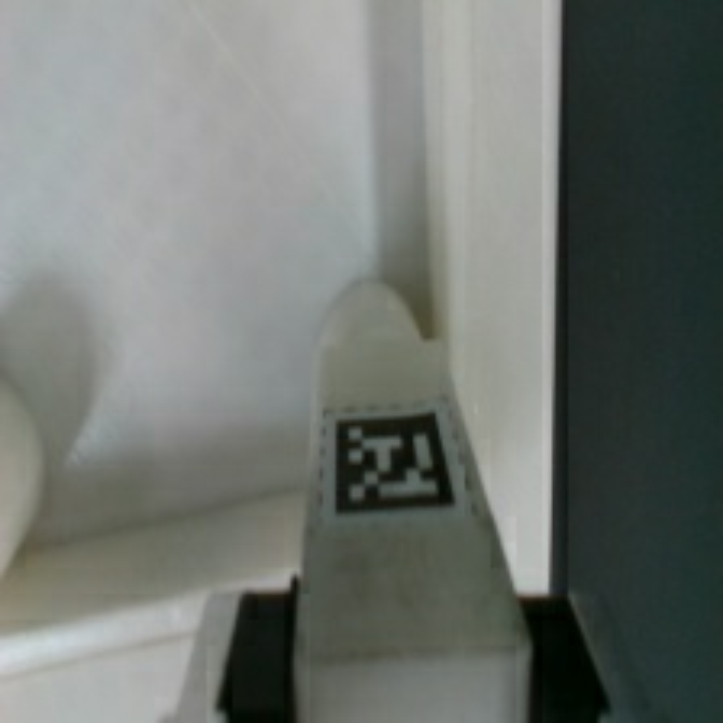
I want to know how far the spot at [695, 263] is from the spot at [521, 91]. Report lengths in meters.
Roughly 0.083 meters.
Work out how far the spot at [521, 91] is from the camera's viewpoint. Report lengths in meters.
Roughly 0.117 meters.
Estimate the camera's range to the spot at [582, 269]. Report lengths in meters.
Roughly 0.158 meters.
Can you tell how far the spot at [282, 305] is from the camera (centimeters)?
Roughly 15.0 centimeters.
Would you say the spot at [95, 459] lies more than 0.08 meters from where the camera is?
Yes.
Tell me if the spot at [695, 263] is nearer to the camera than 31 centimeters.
Yes.
